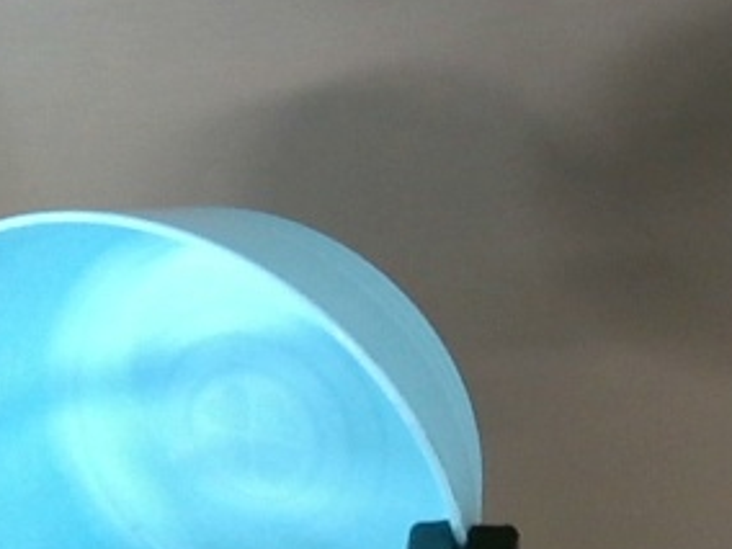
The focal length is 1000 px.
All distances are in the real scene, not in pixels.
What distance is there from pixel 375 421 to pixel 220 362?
36 millimetres

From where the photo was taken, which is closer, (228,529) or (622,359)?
(228,529)

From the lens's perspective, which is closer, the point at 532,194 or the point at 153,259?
the point at 153,259

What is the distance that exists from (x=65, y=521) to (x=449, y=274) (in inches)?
5.46

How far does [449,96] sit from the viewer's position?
289 millimetres

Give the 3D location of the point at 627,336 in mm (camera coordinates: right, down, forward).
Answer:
(81, 19, 301)

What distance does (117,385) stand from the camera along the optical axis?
22.7 cm

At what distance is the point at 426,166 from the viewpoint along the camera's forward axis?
304 mm

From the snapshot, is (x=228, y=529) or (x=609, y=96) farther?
(x=609, y=96)

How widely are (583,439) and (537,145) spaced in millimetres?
104

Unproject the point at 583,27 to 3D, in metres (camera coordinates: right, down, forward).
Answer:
(0.059, -0.067, 0.261)

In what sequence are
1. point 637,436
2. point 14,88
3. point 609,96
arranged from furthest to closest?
point 14,88 > point 637,436 > point 609,96

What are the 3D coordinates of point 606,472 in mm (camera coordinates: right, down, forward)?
(81, 67, 330)

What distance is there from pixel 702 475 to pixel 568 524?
0.055 meters

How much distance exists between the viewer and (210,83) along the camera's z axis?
1.064 ft

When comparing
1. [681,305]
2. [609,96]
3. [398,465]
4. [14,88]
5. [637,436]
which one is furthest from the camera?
[14,88]

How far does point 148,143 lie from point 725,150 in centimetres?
19.1

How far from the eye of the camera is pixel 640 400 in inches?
12.21

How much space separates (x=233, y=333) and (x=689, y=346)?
0.145m

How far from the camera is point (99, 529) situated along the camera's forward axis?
23.0 cm

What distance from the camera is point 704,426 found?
304mm

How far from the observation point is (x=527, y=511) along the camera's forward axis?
35.2cm

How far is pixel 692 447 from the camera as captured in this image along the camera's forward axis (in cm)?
31.0
